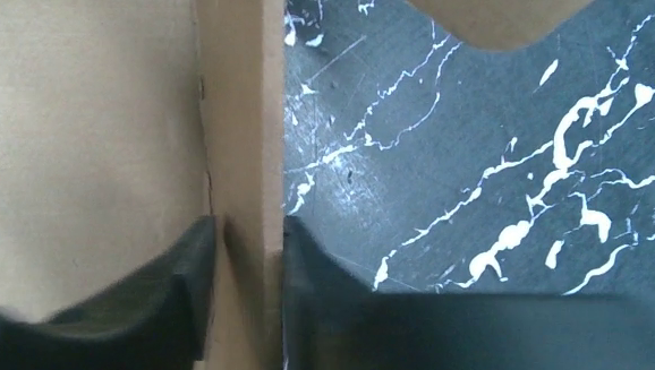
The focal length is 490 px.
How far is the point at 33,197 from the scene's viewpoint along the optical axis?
146 millimetres

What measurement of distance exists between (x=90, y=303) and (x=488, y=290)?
0.157 m

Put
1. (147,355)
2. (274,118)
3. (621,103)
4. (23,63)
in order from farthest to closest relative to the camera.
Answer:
(621,103), (23,63), (274,118), (147,355)

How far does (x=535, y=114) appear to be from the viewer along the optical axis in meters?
0.186

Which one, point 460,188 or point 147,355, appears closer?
point 147,355

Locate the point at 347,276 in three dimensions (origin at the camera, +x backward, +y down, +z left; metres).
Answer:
(-0.098, 0.018, -0.004)

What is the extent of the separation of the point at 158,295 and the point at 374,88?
112 mm

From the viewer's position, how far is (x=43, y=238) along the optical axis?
14.9cm

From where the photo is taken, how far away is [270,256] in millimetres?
106

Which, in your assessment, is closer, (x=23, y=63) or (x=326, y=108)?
(x=23, y=63)

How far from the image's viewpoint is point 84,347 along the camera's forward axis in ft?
0.140

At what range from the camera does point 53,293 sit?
15.5 cm

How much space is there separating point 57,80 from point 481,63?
141 mm

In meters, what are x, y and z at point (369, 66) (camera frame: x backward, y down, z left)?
(-0.169, -0.041, -0.014)

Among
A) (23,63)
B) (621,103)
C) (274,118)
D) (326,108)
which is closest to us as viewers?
(274,118)

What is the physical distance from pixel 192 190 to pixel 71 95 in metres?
0.048

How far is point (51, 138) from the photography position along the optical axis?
143 mm

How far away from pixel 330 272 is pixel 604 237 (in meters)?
0.149

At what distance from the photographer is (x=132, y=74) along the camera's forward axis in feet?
0.476

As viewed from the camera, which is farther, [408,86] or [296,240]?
[408,86]

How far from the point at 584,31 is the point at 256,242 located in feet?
0.481

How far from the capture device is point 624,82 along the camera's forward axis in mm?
191

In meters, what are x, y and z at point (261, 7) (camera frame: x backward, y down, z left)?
(-0.094, -0.035, 0.013)
